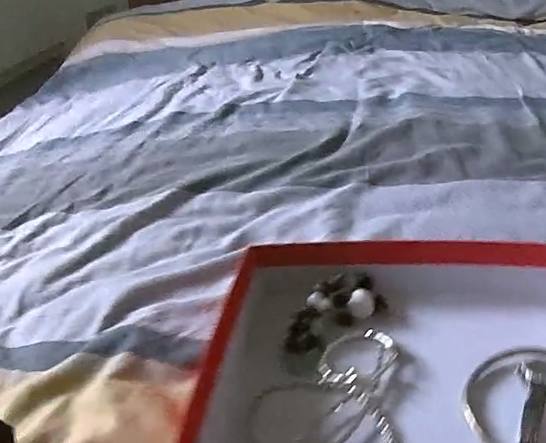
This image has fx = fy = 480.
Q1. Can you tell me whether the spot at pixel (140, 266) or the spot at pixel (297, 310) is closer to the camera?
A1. the spot at pixel (297, 310)

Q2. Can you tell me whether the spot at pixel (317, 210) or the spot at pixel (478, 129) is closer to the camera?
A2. the spot at pixel (317, 210)

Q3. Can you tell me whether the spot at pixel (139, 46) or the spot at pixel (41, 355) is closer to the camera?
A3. the spot at pixel (41, 355)

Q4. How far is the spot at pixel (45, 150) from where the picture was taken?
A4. ~0.704 meters

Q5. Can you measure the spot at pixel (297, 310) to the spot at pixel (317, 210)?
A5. ~0.118 meters

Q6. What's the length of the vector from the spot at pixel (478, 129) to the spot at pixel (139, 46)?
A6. ~1.169 meters

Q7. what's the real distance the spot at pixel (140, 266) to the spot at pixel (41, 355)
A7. ~0.102 meters

